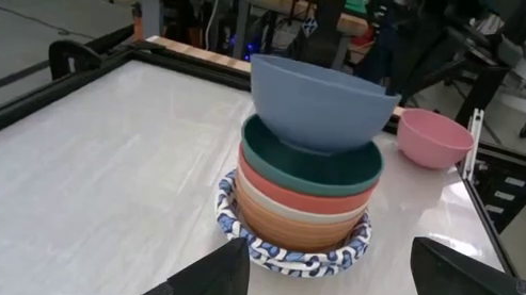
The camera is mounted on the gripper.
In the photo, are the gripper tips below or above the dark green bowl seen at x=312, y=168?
below
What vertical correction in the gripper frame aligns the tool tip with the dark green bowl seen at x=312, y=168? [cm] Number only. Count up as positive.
-3.4
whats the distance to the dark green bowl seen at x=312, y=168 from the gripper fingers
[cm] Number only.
22.7
